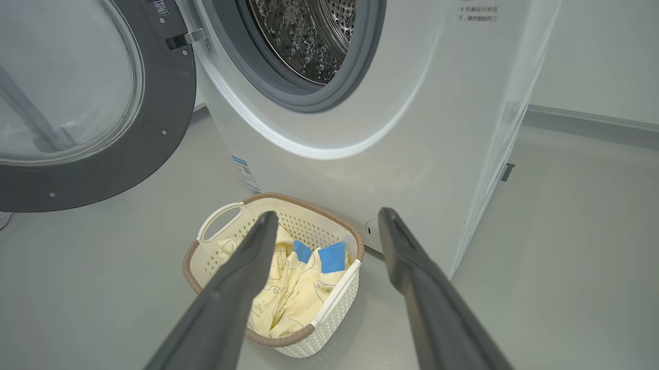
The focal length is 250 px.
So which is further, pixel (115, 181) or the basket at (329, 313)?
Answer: Pixel (115, 181)
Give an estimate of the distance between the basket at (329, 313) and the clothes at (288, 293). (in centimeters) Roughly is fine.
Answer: 13 cm
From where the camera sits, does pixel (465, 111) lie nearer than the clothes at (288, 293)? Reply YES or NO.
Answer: YES
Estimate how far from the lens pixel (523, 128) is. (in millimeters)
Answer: 780 mm
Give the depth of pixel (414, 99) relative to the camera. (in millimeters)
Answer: 261 mm
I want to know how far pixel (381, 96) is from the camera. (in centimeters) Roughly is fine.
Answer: 30 cm
